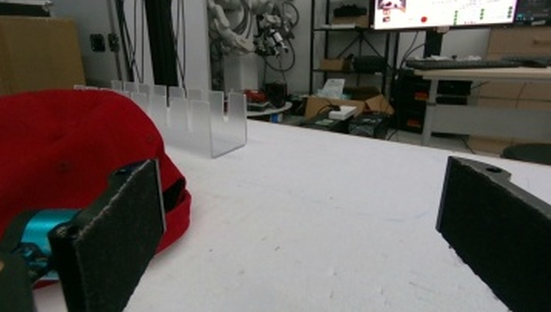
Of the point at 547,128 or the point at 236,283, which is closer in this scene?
the point at 236,283

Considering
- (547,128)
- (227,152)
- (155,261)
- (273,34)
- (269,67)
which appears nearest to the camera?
(155,261)

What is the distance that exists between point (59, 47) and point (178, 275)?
201.0 cm

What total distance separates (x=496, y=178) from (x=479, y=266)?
2.3 centimetres

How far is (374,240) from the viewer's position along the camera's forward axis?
0.233 meters

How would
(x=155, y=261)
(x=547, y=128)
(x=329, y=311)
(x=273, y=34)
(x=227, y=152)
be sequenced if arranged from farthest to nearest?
(x=273, y=34) > (x=547, y=128) > (x=227, y=152) > (x=155, y=261) > (x=329, y=311)

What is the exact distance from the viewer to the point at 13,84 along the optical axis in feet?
5.262

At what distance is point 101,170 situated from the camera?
0.663 ft

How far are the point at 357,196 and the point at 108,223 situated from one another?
9.86 inches

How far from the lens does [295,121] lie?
332.4 cm

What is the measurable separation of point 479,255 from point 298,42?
360.4 centimetres

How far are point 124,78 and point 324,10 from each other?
6.757ft

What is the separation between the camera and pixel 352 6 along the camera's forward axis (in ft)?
9.957

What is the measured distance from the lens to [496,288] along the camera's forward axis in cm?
8.1

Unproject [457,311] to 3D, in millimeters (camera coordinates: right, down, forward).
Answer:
(94, 80, 173)

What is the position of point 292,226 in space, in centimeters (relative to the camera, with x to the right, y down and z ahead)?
(1.2, 5.2, 25.0)

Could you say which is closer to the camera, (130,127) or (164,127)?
(130,127)

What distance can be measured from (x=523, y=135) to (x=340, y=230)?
1.834 meters

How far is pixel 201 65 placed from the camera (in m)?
2.619

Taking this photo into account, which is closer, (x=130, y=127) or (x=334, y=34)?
(x=130, y=127)

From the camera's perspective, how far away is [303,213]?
0.269 m

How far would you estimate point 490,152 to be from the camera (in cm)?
231.7

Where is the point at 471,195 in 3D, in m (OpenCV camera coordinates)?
(0.051, 0.010, 0.088)
